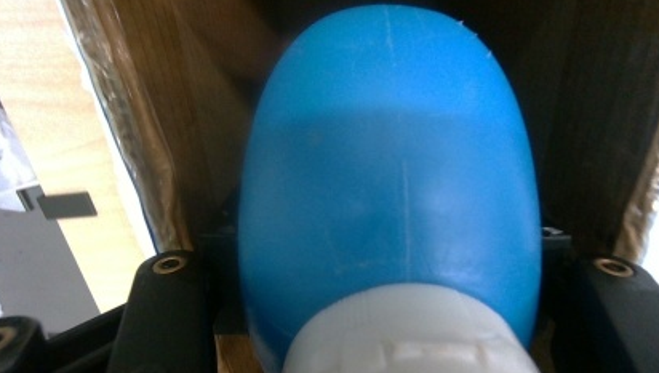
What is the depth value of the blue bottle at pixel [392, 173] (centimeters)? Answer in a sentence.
Looking through the camera, the blue bottle at pixel [392, 173] is about 6.3 centimeters away.
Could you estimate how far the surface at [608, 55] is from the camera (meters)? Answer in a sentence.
The surface at [608, 55] appears at a camera distance of 0.069 meters.
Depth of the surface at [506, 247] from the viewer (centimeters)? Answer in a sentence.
The camera sees the surface at [506, 247] at a depth of 6.5 centimeters.
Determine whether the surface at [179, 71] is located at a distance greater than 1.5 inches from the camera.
yes
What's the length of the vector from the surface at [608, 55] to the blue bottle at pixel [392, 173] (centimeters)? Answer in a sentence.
The 3D distance between the surface at [608, 55] and the blue bottle at pixel [392, 173] comes to 5.2 centimeters.
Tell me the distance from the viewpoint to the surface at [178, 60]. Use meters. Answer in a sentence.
The estimated depth of the surface at [178, 60] from the camera is 0.081 meters.
